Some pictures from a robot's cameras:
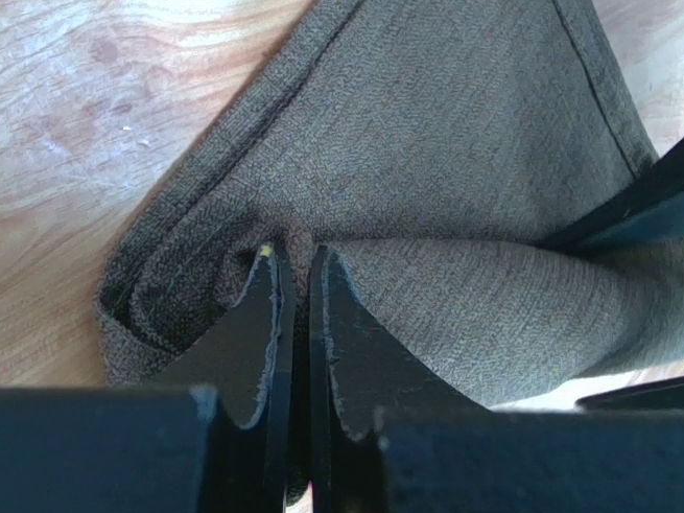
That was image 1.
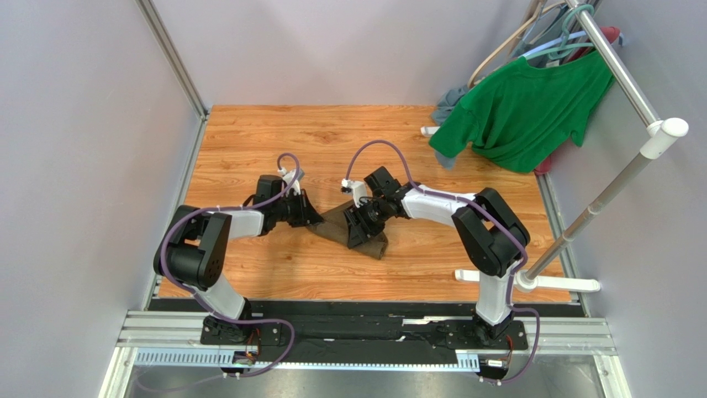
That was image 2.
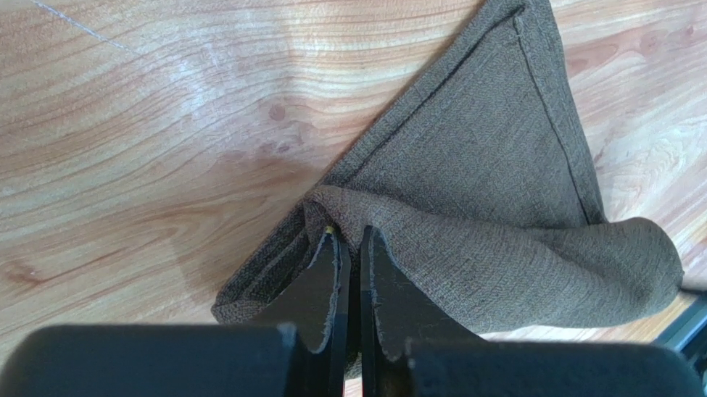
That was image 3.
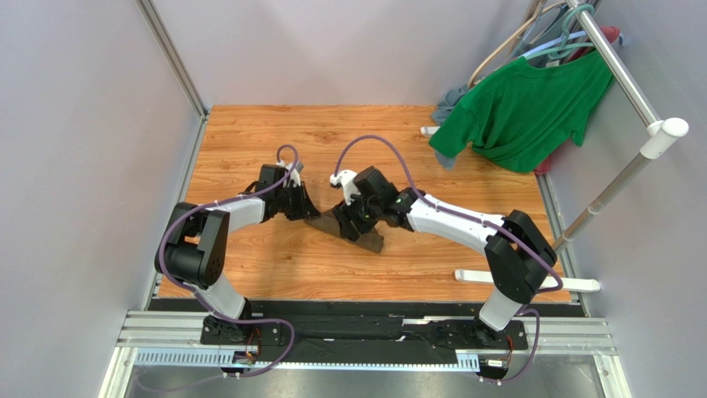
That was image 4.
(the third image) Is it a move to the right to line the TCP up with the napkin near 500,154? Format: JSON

{"answer": true}

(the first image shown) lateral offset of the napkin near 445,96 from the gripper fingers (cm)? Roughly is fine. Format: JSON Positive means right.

{"right_cm": 4}

